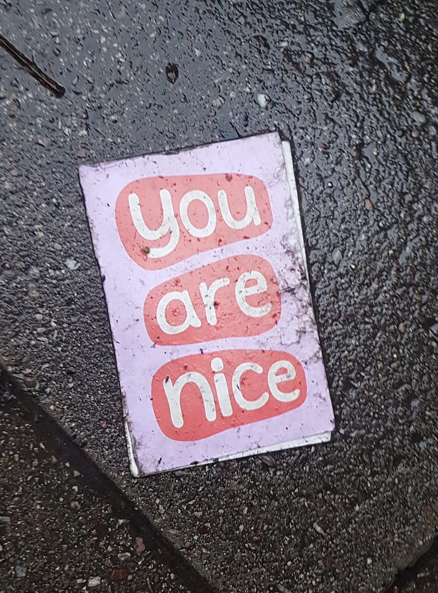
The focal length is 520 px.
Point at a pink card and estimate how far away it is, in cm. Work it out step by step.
Location: (208, 302)
Endpoints: (184, 152), (234, 456)
Span in the image = sqrt((234 - 184)**2 + (456 - 152)**2) = 308 px
Real span ~ 10.6 cm
Depth = focal length * real span / span in the image = 520 * 10.6 / 308 = 17.9 cm
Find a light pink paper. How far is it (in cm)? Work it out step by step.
Location: (146, 280)
Endpoints: (184, 152), (229, 456)
Span in the image = sqrt((229 - 184)**2 + (456 - 152)**2) = 307 px
Real span ~ 10.6 cm
Depth = focal length * real span / span in the image = 520 * 10.6 / 307 = 18.0 cm
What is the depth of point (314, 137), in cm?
18.0
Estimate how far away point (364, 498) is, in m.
0.18
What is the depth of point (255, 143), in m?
0.18
